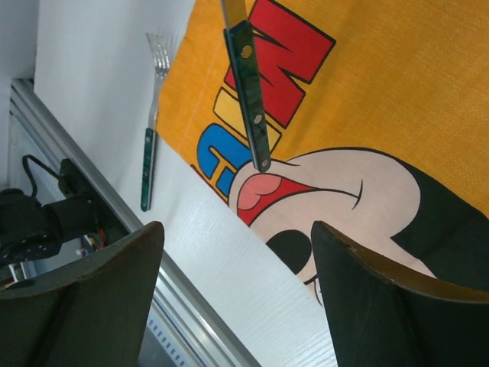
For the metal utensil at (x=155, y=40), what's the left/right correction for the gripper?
Left 89 mm.
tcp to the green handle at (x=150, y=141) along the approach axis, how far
184 mm.
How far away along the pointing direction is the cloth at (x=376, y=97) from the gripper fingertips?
95 mm.
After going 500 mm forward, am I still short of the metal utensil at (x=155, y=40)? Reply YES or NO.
NO.
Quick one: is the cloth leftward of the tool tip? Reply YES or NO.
NO.
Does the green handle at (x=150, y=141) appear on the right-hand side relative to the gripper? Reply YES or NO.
NO.
